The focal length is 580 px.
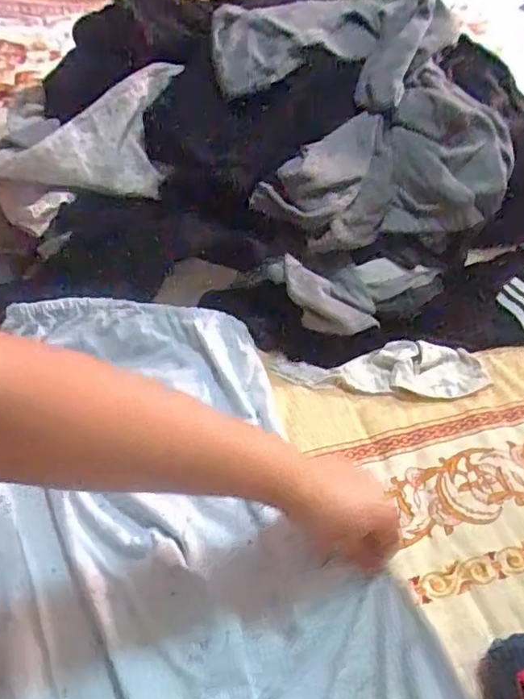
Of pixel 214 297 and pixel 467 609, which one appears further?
pixel 214 297

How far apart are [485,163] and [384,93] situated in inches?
5.59

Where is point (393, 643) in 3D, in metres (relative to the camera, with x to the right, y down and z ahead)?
(0.098, 0.218, 0.407)

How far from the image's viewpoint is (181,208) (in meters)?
0.706

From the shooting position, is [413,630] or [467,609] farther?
[467,609]

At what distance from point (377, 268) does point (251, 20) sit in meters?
0.325

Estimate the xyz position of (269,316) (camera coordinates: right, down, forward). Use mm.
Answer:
(8, -35, 660)

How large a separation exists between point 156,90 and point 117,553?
1.720ft

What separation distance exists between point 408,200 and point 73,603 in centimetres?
54.9

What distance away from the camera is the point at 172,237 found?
27.59 inches

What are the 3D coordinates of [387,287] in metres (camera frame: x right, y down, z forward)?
(0.147, -0.071, 0.694)

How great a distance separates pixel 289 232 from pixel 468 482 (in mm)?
324

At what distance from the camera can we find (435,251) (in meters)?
0.710

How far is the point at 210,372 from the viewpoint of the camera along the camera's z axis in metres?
0.595

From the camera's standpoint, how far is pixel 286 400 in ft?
2.048

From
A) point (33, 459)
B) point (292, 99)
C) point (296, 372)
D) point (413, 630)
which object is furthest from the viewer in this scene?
point (292, 99)

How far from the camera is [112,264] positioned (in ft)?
2.403

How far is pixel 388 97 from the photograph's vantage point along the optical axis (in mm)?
705

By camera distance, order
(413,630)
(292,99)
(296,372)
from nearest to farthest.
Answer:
(413,630) < (296,372) < (292,99)

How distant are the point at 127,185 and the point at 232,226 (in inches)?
5.25

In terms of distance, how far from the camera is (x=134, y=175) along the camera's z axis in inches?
27.41

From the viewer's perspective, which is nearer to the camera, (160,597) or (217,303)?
(160,597)

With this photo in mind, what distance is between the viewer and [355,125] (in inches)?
27.86
